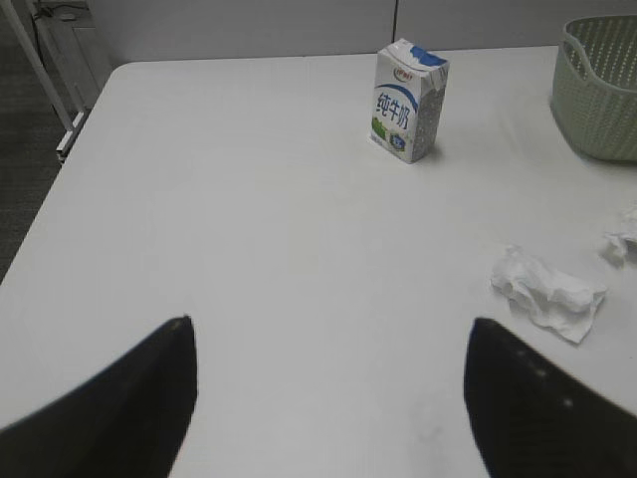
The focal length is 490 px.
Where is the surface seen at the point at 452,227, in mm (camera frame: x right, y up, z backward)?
(124, -2, -465)

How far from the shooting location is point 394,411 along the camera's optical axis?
0.35 m

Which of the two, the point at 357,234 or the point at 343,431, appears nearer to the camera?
the point at 343,431

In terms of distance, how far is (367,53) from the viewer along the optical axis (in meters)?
0.70

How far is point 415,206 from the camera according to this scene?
0.49 m

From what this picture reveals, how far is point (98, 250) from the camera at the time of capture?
461 millimetres

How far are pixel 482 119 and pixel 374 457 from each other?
0.41 m

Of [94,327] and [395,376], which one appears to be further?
[94,327]

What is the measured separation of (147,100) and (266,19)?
7.52 inches

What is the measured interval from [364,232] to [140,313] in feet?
0.69

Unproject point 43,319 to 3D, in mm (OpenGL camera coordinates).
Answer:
(-232, -78, -411)

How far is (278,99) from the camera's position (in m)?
0.62

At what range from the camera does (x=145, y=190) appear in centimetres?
51.6

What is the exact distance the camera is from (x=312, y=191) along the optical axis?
0.51 metres

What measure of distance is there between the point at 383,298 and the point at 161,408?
1.075 feet

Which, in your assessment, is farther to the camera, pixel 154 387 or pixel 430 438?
pixel 430 438

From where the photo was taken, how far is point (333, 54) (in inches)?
27.54
